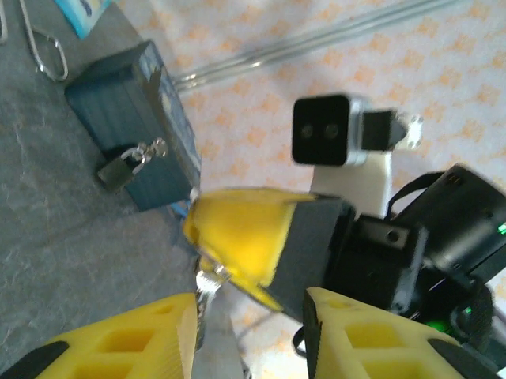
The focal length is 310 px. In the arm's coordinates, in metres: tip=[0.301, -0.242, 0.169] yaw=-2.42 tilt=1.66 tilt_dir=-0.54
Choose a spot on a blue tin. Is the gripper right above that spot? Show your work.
Blue tin: pixel (126, 110)
Spot straight below the gripper: left of the image
Error right in the image ≈ -0.119 m, after correcting for the viewing angle (in raw pixels, the point is right of the landing spot)
Error up in the image ≈ 0.225 m
Image right, in the arm's axes = (cos(yaw), sin(yaw)) = (cos(-2.42), sin(-2.42)) = (-0.751, -0.661)
Image up, in the arm's axes = (-sin(yaw), cos(yaw)) = (0.661, -0.751)
Move = error right × image right + error up × image up = -0.119 × (-0.751, -0.661) + 0.225 × (0.661, -0.751) = (0.238, -0.090) m
Target = tip + move = (0.301, -0.242) + (0.238, -0.090) = (0.539, -0.332) m
Length of the move = √(0.238² + (-0.090)²) = 0.254 m
Lined up (within 0.02 m)? 0.254 ≥ 0.02, so no
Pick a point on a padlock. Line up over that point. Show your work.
Padlock: pixel (118, 170)
Spot straight below the gripper: left of the image
Error right in the image ≈ -0.066 m, after correcting for the viewing angle (in raw pixels, the point is right of the landing spot)
Error up in the image ≈ 0.228 m
Image right, in the arm's axes = (cos(yaw), sin(yaw)) = (cos(-2.42), sin(-2.42)) = (-0.751, -0.661)
Image up, in the arm's axes = (-sin(yaw), cos(yaw)) = (0.661, -0.751)
Move = error right × image right + error up × image up = -0.066 × (-0.751, -0.661) + 0.228 × (0.661, -0.751) = (0.200, -0.128) m
Target = tip + move = (0.301, -0.242) + (0.200, -0.128) = (0.501, -0.370) m
Length of the move = √(0.200² + (-0.128)²) = 0.237 m
Lined up before the move (within 0.02 m)? 0.237 ≥ 0.02, so no
